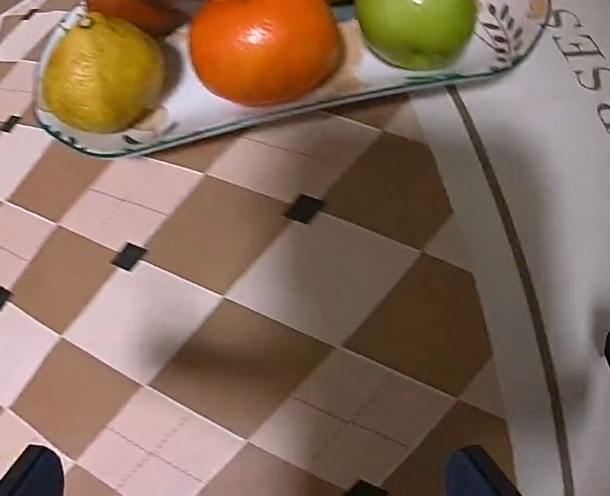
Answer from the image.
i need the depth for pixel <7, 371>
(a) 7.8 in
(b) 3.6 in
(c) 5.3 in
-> (a) 7.8 in
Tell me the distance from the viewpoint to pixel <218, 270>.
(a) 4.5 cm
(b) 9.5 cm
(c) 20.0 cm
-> (c) 20.0 cm
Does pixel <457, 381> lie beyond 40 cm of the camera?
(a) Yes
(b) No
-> (b) No
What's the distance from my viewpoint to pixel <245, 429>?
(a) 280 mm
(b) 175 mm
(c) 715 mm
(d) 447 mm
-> (b) 175 mm
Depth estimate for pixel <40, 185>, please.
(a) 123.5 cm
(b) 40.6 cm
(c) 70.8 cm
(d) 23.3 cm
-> (d) 23.3 cm
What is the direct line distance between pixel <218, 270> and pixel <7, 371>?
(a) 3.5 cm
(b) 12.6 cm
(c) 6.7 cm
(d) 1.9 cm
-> (b) 12.6 cm
